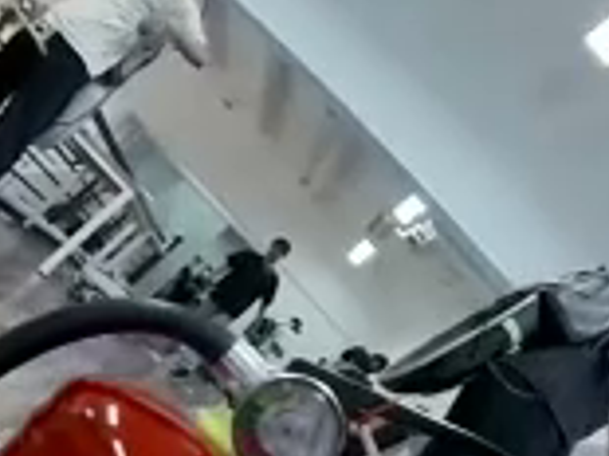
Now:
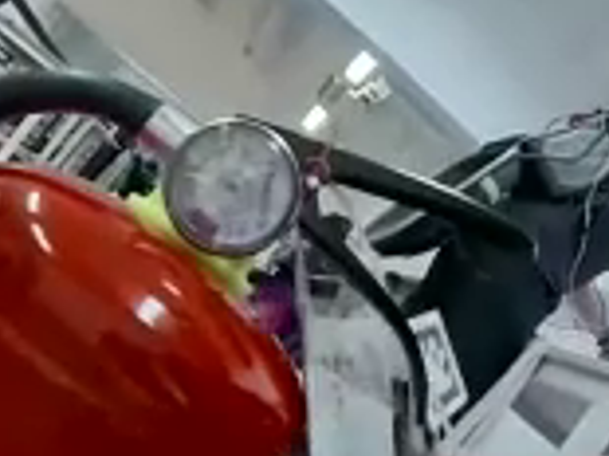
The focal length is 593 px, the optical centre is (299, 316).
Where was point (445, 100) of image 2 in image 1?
[486, 247]
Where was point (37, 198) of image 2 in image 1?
[119, 414]
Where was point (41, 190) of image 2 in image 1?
[123, 407]
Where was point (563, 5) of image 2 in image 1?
out of view
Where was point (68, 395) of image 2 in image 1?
out of view
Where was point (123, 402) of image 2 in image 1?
out of view
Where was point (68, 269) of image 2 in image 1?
out of view
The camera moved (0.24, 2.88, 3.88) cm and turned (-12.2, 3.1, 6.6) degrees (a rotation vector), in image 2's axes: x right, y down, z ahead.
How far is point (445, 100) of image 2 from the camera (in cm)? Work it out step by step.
Match in image 1: (486, 247)
Lens distortion: too large to triangulate
Estimated depth ≈ 358.3 cm
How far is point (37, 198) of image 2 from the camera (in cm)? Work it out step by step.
Match in image 1: (119, 414)
Lens distortion: too large to triangulate
Estimated depth ≈ 13.9 cm
